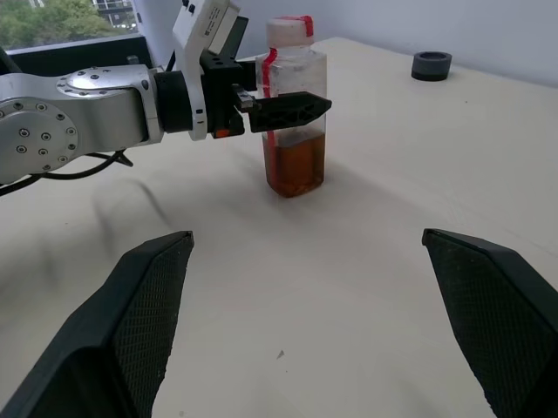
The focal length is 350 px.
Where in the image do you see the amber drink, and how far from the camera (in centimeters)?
(295, 166), 33.6 centimeters

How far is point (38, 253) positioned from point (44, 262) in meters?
0.018

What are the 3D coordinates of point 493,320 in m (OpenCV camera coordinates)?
(0.046, 0.023, 0.071)

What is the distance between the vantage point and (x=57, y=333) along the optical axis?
0.059 m

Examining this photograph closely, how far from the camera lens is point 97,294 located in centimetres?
6.5

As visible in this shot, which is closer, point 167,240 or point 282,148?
point 167,240

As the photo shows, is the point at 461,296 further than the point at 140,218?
No

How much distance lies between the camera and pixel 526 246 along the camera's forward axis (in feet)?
0.933

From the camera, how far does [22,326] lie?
257mm

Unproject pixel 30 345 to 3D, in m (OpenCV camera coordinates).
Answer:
(-0.176, 0.097, 0.245)

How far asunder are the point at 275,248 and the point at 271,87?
13.8 cm

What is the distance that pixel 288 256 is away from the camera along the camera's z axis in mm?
293

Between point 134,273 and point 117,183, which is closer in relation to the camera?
point 134,273

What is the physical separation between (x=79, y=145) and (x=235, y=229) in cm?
14.7

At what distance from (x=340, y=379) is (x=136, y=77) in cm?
25.9

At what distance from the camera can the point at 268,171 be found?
354 mm

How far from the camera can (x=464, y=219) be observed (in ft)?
1.037

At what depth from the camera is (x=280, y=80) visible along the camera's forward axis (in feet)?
0.940
